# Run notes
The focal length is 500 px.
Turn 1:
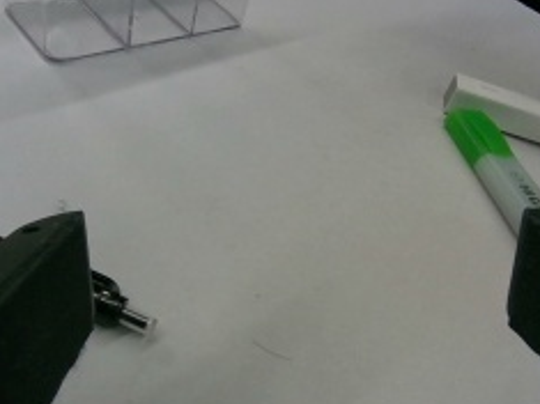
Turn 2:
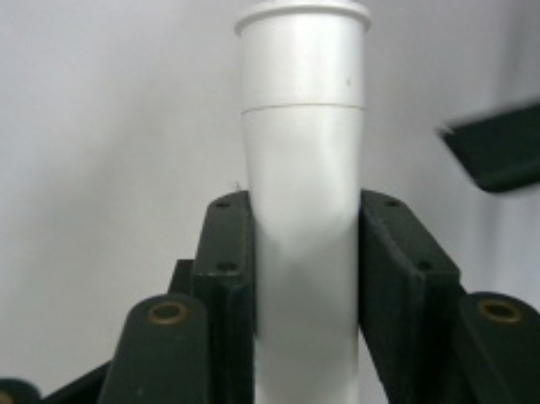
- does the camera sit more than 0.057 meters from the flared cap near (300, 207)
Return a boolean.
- True
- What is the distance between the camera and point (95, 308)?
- Around 0.154 meters.
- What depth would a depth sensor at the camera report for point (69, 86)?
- Around 0.175 meters.
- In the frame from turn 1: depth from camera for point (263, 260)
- Around 0.197 meters.
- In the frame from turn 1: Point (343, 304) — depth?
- Around 0.193 meters.
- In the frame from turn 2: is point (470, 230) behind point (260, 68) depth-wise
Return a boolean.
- True
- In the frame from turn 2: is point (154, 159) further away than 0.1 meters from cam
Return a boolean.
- True
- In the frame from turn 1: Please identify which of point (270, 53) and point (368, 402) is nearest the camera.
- Point (368, 402).
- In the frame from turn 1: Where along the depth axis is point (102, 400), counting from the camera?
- Around 0.146 meters.
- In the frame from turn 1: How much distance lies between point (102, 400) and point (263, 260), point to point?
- Around 0.078 meters.
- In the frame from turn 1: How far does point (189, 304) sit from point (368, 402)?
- Around 0.070 meters.
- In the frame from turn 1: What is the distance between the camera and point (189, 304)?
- Around 0.175 meters.
